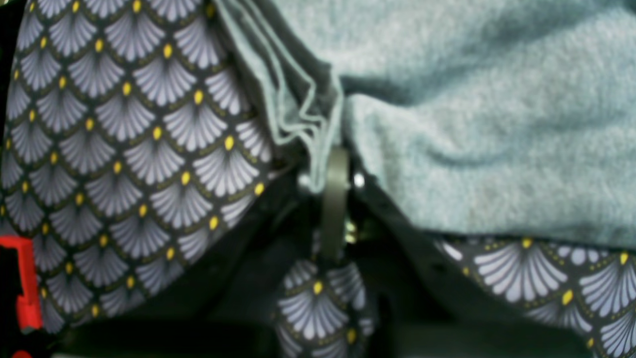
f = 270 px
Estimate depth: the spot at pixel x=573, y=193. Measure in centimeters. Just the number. 10.2
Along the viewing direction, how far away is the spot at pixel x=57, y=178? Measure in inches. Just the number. 5.9
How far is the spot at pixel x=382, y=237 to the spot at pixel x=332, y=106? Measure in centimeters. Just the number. 5.9
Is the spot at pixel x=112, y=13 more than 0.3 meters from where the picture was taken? no
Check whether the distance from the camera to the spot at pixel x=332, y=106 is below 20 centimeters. yes
